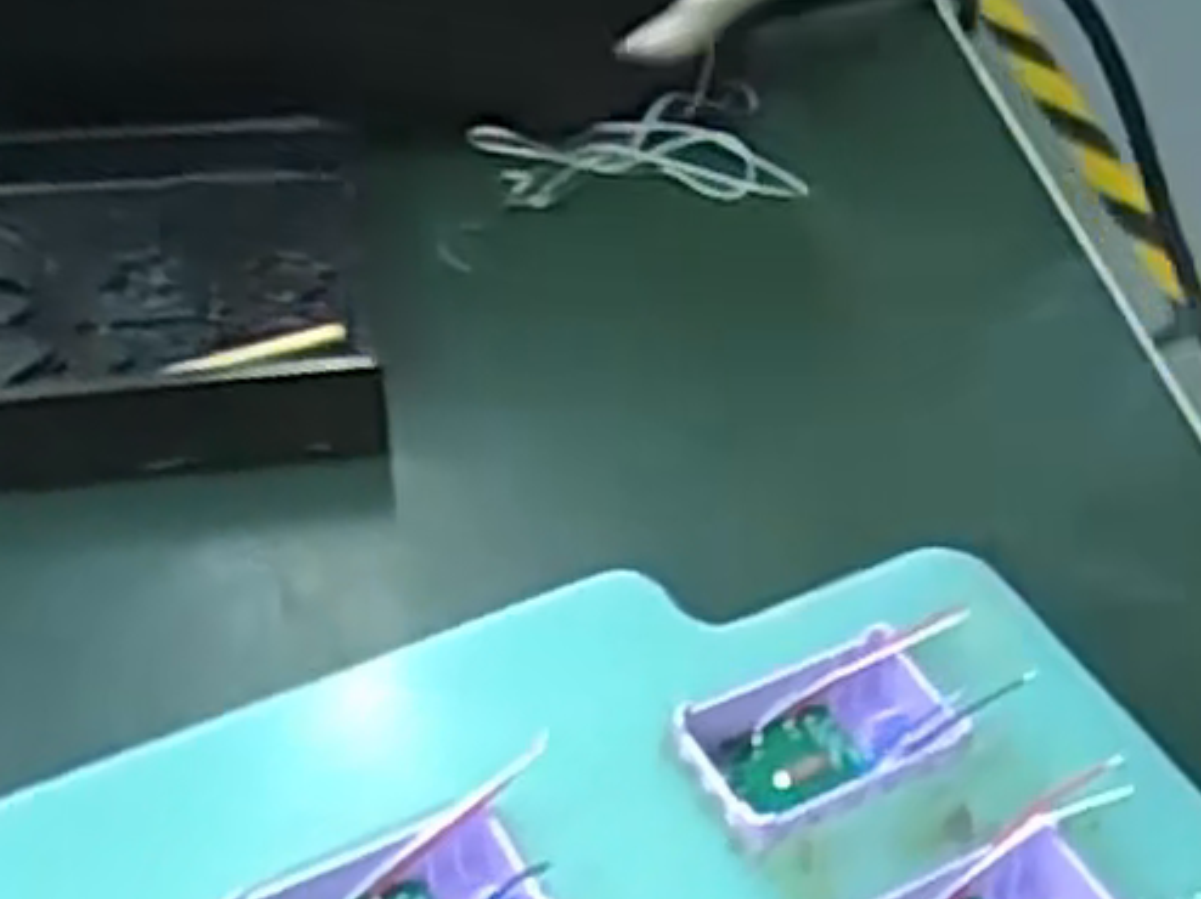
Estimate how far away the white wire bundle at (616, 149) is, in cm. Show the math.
Edges: (498, 183), (798, 174)
True size ≈ 5.6 cm
Apparent size = √((798 - 498)² + (183 - 174)²) = 300 px
Focal length ≈ 1760 px
Distance = focal length × true size / apparent size = 1760 × 5.6 / 300 = 32.9 cm
